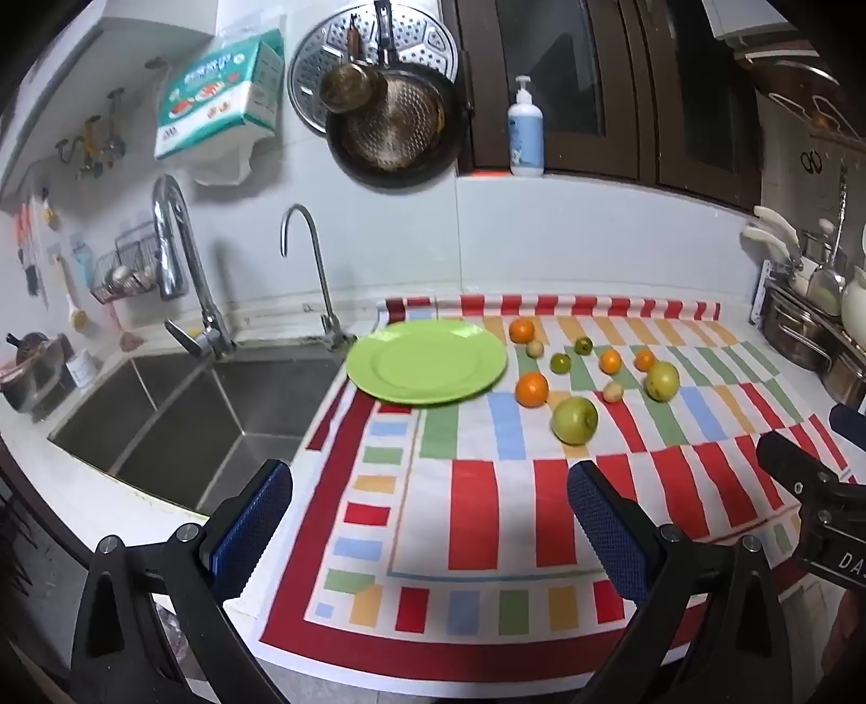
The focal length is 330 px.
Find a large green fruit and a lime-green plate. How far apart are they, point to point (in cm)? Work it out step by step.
Large green fruit: at (575, 416), depth: about 30.1 cm
Lime-green plate: at (419, 363), depth: about 46.5 cm
Difference across the image: about 16.6 cm
Depth difference = 46.5 - 30.1 = 16.4 cm
Straight-line distance = sqrt(difference across the image^2 + depth difference^2) = sqrt(16.6^2 + 16.4^2) = 23.3 cm
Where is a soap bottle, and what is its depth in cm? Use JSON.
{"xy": [524, 116], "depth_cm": 40.9}
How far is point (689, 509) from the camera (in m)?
0.222
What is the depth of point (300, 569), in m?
0.226
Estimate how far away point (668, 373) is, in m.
0.337
